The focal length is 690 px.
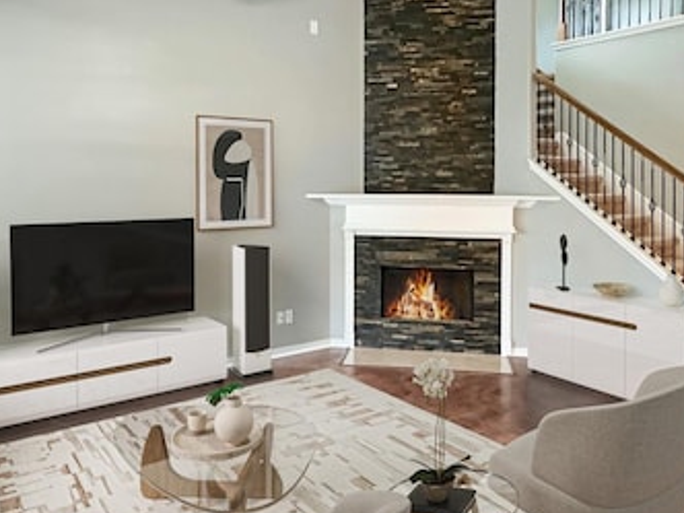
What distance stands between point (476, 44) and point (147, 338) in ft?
12.8

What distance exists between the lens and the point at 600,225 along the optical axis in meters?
5.77

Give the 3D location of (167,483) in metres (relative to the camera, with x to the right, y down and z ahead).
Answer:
(-0.64, 0.84, 2.51)

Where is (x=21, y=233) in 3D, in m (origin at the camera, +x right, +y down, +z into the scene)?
(-2.13, -0.14, 4.65)

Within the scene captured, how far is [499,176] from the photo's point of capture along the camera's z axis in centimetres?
641

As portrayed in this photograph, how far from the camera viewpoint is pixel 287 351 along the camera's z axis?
6.43 meters

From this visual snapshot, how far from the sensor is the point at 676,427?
232 cm

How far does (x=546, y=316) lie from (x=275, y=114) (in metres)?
2.93

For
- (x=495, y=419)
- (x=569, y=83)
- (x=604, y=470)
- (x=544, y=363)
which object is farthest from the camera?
(x=569, y=83)

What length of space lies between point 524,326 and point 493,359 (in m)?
0.42

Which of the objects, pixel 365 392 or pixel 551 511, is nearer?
pixel 551 511

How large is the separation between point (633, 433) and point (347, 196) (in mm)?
4503

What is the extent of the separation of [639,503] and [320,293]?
15.0 ft

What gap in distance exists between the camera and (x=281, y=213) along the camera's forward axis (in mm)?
6349

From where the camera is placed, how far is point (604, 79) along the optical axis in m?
7.64

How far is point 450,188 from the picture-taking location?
21.3 feet

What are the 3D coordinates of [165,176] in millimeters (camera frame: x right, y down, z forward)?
(-1401, -627, 5598)

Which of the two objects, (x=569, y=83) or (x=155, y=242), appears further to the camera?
(x=569, y=83)

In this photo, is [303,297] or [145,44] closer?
[145,44]

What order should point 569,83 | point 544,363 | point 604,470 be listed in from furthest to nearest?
point 569,83, point 544,363, point 604,470

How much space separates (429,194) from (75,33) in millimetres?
3211

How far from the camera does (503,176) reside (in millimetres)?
6382

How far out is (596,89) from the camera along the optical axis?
7740mm
